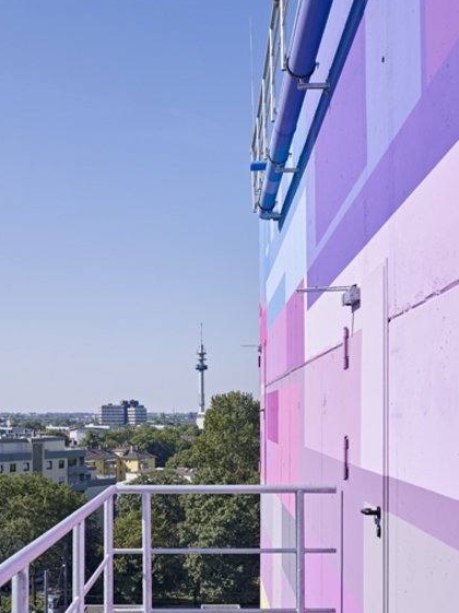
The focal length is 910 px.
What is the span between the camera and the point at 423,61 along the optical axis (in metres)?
2.52

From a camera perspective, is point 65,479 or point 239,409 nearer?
point 239,409

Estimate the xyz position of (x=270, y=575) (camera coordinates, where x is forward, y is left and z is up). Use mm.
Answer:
(9508, -415, -2686)

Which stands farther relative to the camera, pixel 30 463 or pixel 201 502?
pixel 30 463

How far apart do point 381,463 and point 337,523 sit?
1.24m

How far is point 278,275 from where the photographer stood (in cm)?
823

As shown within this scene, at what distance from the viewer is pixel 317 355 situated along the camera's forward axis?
17.7 feet

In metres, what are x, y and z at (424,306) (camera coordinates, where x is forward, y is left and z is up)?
(2.60, -0.56, 0.00)

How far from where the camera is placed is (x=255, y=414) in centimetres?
4110

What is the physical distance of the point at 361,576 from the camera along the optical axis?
12.3 ft

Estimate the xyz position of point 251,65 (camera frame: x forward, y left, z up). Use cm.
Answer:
(792, -20, 215)

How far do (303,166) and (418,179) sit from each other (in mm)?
3449

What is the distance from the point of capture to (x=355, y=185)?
3872mm

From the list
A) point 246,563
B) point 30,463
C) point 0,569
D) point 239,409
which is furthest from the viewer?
point 30,463

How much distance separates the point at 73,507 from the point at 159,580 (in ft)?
30.3

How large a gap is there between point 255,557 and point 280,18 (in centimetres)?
2789

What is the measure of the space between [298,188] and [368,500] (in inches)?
128

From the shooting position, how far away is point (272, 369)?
9022mm

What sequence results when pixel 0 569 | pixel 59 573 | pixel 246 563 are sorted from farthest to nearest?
pixel 59 573
pixel 246 563
pixel 0 569

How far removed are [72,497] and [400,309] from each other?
48313mm

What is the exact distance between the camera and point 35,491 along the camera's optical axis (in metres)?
47.4

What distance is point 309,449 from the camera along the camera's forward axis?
580 centimetres

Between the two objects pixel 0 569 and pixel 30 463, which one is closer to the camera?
pixel 0 569
